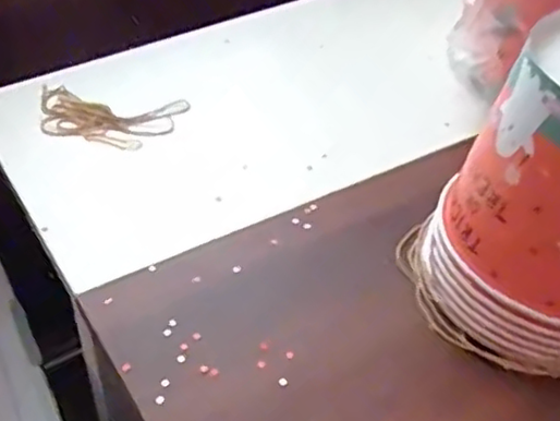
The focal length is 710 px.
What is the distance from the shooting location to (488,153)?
1.493 ft

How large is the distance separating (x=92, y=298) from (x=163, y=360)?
0.081m

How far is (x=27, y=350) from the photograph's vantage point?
42.88 inches

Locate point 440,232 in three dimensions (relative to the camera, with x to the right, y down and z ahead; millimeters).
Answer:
(110, 17, 509)

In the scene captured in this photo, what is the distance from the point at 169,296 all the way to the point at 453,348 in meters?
0.202

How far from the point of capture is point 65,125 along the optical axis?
0.637m

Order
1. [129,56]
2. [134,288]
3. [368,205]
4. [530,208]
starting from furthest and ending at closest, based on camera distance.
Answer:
[129,56]
[368,205]
[134,288]
[530,208]

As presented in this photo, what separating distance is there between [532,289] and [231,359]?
0.192 m

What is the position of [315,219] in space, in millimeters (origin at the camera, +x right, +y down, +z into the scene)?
(27, 8, 571)

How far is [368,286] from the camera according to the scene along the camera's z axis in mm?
517

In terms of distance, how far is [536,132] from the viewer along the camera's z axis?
0.412 metres

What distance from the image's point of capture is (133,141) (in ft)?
2.082

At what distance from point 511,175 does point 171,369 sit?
24.2 cm

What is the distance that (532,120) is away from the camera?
419mm

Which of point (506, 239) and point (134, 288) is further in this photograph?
point (134, 288)

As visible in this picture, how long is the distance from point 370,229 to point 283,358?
14.1cm

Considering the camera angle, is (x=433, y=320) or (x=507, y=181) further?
(x=433, y=320)

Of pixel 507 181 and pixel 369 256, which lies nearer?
pixel 507 181

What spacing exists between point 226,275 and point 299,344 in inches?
3.14

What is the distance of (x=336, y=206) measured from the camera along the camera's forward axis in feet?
1.916

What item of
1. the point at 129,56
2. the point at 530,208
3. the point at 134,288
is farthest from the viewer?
the point at 129,56

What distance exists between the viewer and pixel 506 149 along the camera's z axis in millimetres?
436

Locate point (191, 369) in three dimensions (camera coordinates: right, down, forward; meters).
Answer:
(-0.059, 0.106, 0.459)
